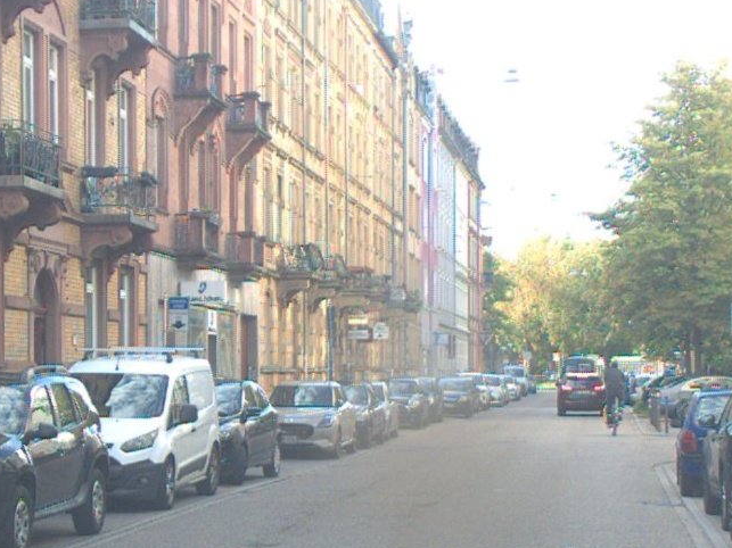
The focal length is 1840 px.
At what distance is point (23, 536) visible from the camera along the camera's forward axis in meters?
16.2

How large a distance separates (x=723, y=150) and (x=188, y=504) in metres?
48.5

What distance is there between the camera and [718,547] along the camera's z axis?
17.7 metres

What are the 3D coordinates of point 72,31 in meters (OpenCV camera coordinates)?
(-5.59, -4.42, 34.97)

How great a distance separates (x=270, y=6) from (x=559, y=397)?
2207 cm

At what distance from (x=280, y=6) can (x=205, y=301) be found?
17782 mm

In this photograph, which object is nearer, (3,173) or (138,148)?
(3,173)

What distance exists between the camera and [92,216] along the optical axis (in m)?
35.4

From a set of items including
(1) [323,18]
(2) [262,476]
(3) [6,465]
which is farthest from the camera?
(1) [323,18]

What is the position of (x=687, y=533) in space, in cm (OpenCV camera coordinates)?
(327, 254, 1896)

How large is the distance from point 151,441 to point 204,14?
26717 mm

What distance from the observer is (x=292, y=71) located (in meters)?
60.7

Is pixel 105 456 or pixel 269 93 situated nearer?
pixel 105 456

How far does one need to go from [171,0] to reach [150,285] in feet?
22.3

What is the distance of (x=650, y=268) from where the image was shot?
223 feet

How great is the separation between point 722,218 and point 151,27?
1532 inches

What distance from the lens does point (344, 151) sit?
237ft

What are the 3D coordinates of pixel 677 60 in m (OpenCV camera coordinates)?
(11.40, -7.42, 69.22)

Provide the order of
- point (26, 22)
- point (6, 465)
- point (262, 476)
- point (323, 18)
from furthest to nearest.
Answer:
point (323, 18), point (26, 22), point (262, 476), point (6, 465)

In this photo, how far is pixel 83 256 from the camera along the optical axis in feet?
116

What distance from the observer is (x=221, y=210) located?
48.6m

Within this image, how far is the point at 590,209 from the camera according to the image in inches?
2798

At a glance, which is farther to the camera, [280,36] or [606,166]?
[606,166]
